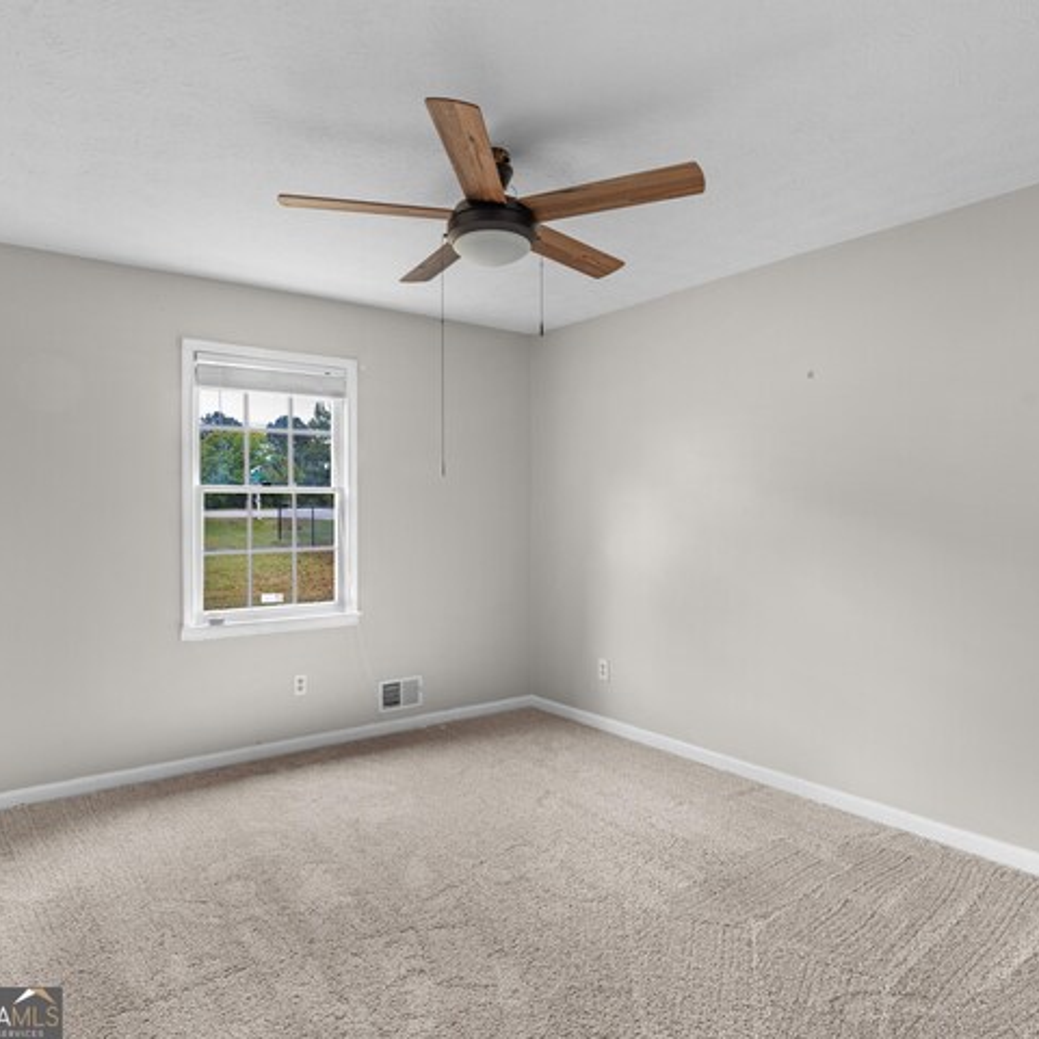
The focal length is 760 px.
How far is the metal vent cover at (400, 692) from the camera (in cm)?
468.4
